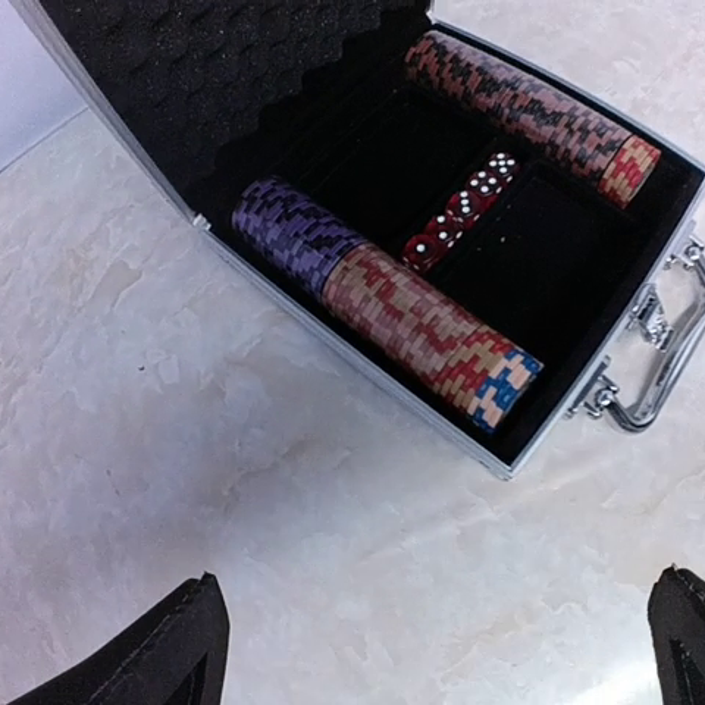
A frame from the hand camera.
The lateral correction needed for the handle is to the right.
